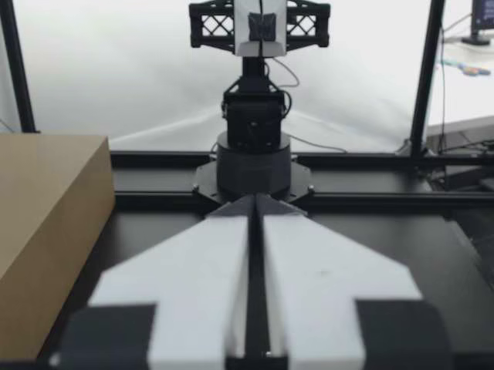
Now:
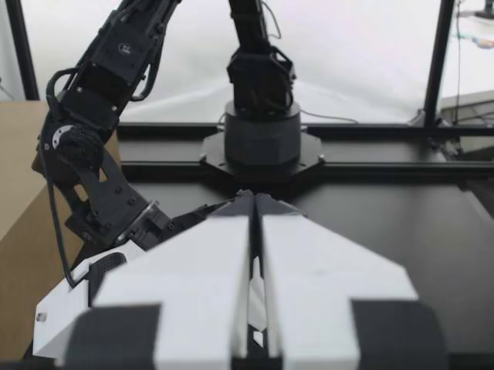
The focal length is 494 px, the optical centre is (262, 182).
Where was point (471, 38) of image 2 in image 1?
[457, 65]
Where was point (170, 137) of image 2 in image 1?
[164, 166]
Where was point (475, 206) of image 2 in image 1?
[459, 236]
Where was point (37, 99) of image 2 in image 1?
[33, 130]
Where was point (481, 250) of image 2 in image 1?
[464, 281]
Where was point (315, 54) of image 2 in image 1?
[305, 84]
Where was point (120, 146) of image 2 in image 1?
[115, 175]
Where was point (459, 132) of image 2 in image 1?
[445, 161]
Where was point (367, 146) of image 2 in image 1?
[356, 175]
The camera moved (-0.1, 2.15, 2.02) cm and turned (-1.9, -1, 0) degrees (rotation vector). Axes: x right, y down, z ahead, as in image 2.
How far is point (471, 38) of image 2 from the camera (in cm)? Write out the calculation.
Same point in image 1: (457, 65)
Lens distortion: small
With the camera's turn undone = (457, 65) rotated by (1.9, 1, 0) degrees = (469, 47)
Shift in y = 47 - 38 = 9 px, too small to triangulate
Depth ~ 149.7 cm
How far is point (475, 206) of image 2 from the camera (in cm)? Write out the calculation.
Same point in image 1: (459, 236)
Lens distortion: small
With the camera's turn undone = (459, 236) rotated by (1.9, 1, 0) degrees = (468, 220)
Shift in y = 220 - 206 = 14 px
Pixels from centre = 220 - 182 = 38 px
Depth = (focal length * move down - pixels from centre * move ahead) / shift = (494 * 2.15 - 38 * 2.02) / 14 = (1062.1 - 76.76) / 14 = 985.34 / 14 = 70.4 cm
